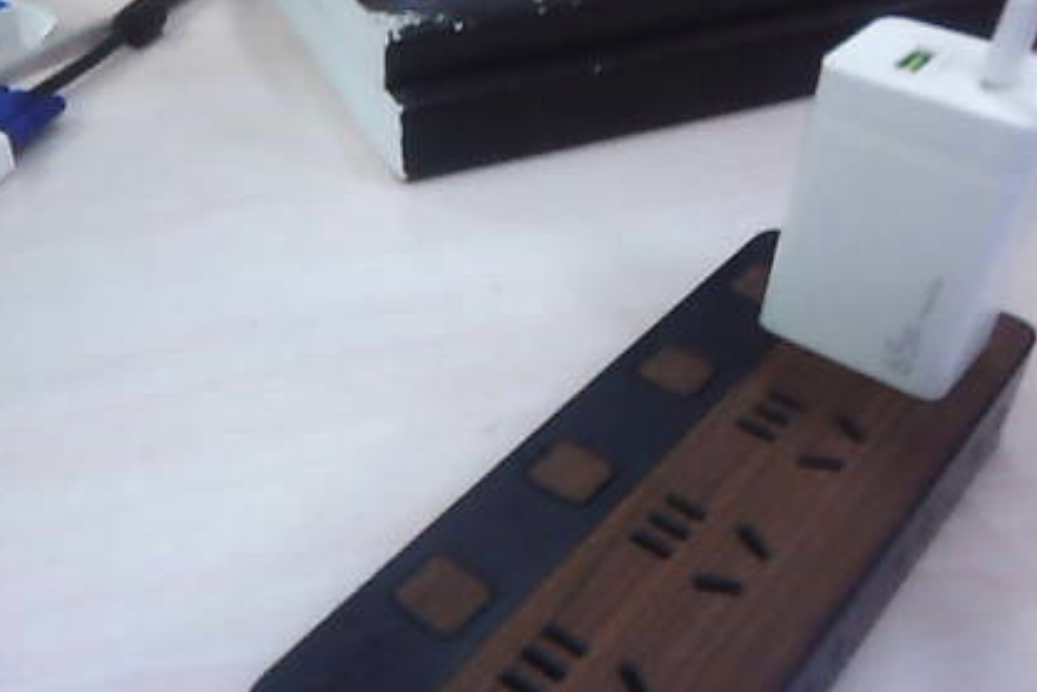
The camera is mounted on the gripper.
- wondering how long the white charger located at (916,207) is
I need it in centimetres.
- It measures roughly 7.4 cm.
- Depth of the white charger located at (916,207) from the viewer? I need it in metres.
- It's 0.228 m away.
